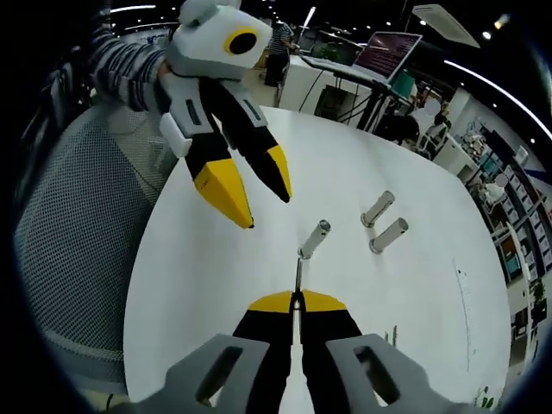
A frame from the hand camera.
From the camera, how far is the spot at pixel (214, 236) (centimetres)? 20.4 cm
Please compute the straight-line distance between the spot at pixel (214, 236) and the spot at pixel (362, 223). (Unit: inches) 8.5 in
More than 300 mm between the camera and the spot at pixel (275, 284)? no
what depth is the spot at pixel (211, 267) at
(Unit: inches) 7.1 in
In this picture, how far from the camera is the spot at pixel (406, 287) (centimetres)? 21.6 cm
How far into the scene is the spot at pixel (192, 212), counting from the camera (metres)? 0.215 m
